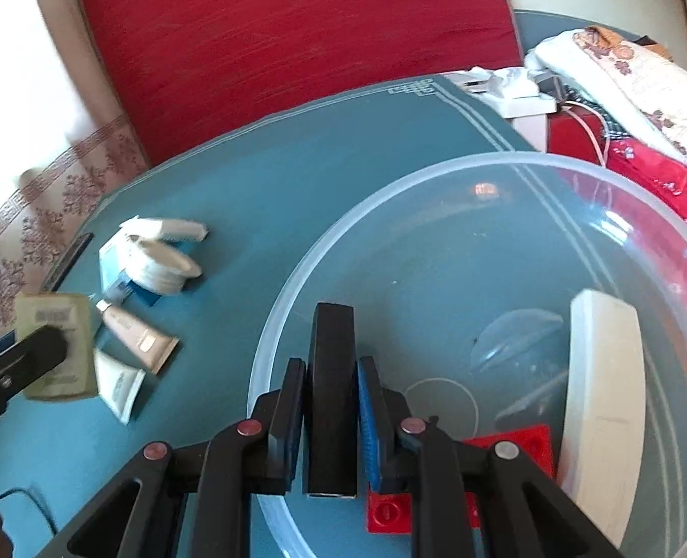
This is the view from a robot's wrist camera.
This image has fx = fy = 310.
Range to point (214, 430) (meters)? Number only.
0.134
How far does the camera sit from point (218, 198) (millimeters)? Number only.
316
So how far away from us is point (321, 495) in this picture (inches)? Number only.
3.3
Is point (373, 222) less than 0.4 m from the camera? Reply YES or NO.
YES.
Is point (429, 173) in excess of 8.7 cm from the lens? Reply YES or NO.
YES.
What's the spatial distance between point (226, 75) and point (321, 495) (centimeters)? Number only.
125.9
